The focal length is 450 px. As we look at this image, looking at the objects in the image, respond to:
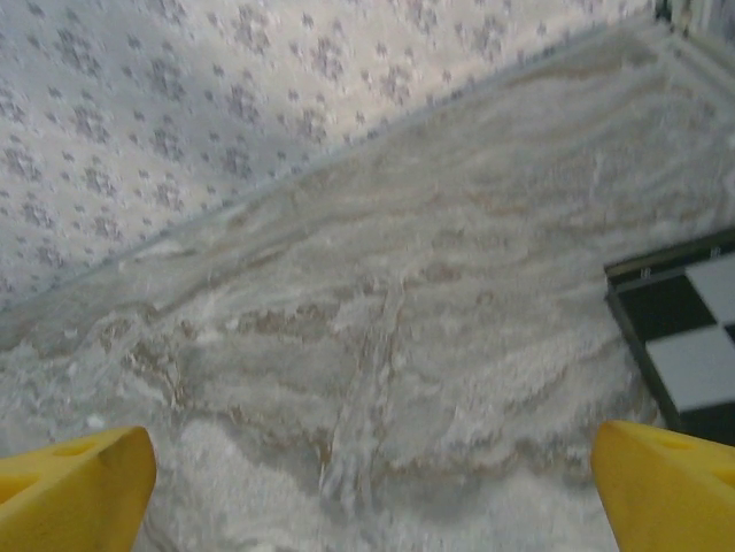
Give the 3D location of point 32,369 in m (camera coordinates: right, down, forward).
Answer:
(-0.452, 0.125, 0.597)

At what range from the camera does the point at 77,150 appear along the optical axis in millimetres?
555

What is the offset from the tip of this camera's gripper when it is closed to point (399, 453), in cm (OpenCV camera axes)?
(2.1, 9.4, 23.4)

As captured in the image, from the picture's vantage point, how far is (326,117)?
56.1 centimetres

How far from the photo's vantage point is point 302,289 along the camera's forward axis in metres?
0.463

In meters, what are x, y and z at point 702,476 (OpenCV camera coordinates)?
(0.050, 0.030, 0.067)

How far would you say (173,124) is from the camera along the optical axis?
0.544 meters

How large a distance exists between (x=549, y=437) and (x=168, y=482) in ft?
1.079

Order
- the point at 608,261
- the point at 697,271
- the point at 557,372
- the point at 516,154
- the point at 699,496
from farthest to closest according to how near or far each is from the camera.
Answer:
the point at 516,154
the point at 608,261
the point at 557,372
the point at 697,271
the point at 699,496

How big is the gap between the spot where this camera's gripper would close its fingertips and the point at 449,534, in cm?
23.7

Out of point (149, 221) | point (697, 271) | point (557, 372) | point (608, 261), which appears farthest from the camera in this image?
point (149, 221)

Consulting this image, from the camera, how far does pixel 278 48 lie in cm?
49.1

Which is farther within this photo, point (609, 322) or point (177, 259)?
point (177, 259)

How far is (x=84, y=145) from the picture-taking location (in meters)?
0.551

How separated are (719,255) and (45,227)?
774 mm

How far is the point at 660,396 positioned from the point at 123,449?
276 mm

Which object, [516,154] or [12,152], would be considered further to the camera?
[12,152]

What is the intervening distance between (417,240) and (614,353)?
19.8 centimetres

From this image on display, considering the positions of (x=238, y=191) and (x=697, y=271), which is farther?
(x=238, y=191)

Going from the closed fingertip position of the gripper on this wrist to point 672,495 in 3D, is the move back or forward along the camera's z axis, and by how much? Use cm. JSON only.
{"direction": "back", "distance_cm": 2.2}

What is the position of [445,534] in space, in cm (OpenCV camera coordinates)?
(4.9, 16.6, 28.6)

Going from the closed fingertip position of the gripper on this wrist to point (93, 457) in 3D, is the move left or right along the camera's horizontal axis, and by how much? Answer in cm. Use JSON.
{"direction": "left", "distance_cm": 4.8}

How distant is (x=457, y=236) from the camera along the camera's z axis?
416 millimetres

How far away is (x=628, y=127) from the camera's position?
40.2 cm

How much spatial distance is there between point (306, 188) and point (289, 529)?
14.80 inches

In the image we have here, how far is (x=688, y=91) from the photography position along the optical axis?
1.298 ft

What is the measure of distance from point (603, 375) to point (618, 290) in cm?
5.9
